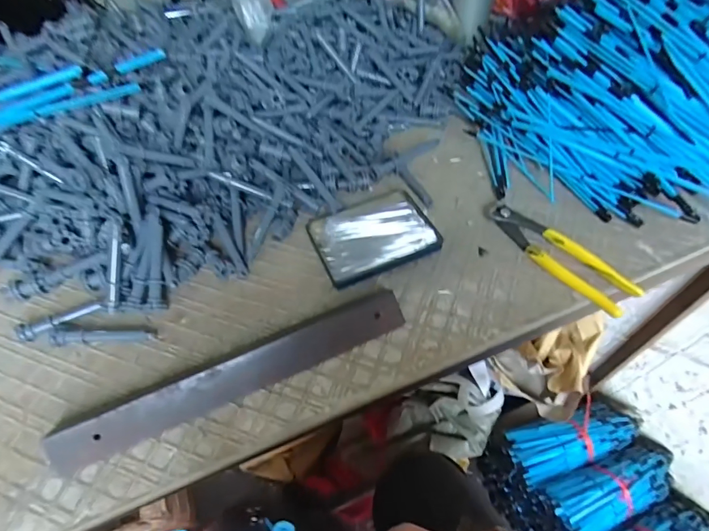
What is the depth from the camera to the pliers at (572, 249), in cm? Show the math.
Edge pixels: (498, 202), (633, 296)
Physical size across the view ~ 17.3 cm
Apparent size = sqrt((633 - 498)**2 + (296 - 202)**2) = 165 px
Focal length ~ 410 px
Distance = focal length * physical size / apparent size = 410 * 17.3 / 165 = 43.0 cm
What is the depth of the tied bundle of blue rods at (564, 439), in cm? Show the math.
Edge pixels: (512, 461), (630, 417)
Physical size across the view ~ 27.6 cm
Apparent size = sqrt((630 - 512)**2 + (461 - 417)**2) = 126 px
Distance = focal length * physical size / apparent size = 410 * 27.6 / 126 = 89.8 cm
